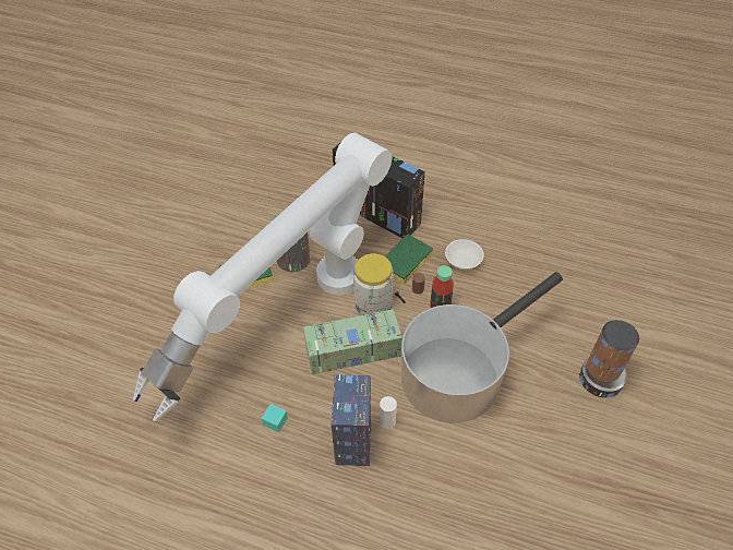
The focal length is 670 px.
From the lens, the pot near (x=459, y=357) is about 1.38 m away.
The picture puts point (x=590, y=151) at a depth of 1.77 m.
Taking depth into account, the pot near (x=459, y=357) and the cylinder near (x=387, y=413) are 0.23 m apart.
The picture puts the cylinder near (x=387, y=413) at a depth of 1.23 m.
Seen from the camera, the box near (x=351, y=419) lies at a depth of 1.12 m.
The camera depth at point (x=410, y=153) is 1.78 m.
